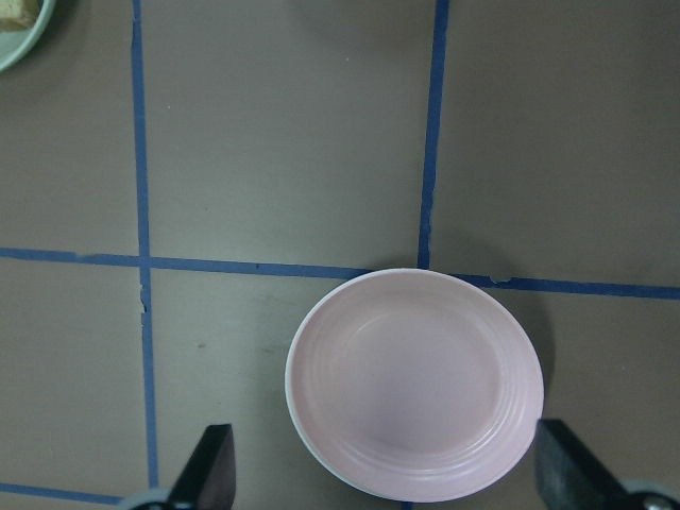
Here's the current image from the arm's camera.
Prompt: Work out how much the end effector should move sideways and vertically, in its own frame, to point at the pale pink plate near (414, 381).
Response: 47 mm right, 79 mm down

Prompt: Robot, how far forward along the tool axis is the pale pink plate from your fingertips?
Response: 256 mm

